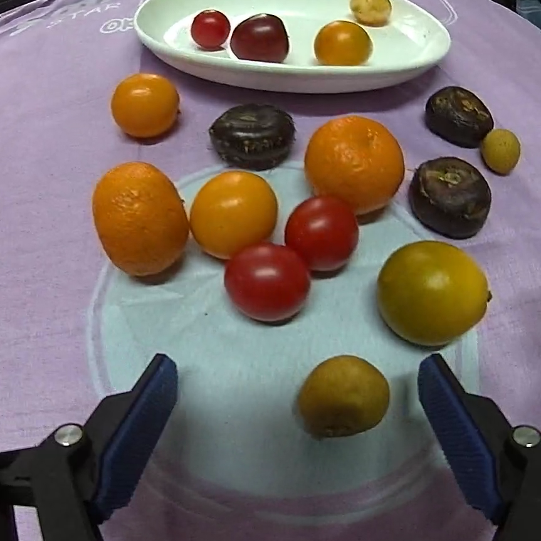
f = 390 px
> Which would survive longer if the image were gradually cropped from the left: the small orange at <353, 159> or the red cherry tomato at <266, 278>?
The small orange.
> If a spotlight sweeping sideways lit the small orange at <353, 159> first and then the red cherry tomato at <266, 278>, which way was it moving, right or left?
Left.
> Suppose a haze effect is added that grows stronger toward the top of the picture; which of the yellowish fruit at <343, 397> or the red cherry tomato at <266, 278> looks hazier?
The red cherry tomato.
